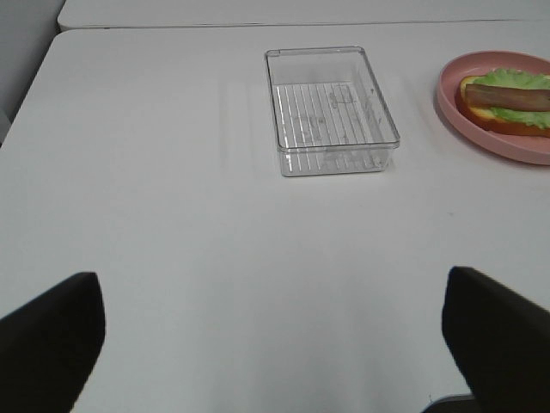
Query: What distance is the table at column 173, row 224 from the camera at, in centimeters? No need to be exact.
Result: around 44 centimeters
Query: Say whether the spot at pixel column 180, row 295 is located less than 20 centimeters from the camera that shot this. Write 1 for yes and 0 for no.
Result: 0
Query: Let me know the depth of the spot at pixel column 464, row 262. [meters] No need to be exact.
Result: around 0.41 meters
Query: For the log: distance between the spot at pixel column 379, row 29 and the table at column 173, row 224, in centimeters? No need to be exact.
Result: around 47 centimeters
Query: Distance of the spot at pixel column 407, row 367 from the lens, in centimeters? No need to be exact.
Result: around 35 centimeters
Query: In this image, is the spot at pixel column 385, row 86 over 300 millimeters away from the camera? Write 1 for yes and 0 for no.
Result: 1
